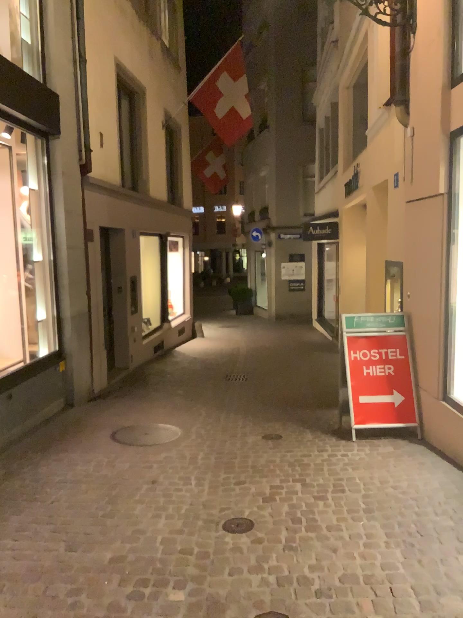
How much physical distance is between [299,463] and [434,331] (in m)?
1.63

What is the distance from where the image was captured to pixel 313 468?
4090mm

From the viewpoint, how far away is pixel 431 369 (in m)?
4.52

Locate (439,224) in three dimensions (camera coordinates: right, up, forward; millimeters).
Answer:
(1740, 648, 4320)

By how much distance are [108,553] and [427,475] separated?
2.32m

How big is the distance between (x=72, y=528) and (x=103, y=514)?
0.24 meters

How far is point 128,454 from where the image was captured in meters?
4.52

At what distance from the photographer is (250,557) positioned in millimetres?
2881

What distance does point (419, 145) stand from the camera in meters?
4.37

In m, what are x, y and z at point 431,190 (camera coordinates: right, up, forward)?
(1.68, 0.93, 4.32)

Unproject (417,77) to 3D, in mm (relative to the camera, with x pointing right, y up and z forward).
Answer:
(1548, 1863, 4289)

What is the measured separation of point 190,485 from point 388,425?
80.1 inches

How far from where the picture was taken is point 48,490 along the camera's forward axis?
3.78 meters

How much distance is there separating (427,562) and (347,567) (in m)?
0.42

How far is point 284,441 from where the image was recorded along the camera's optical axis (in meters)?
4.75

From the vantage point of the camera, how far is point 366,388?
191 inches

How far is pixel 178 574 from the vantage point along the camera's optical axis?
9.02 ft
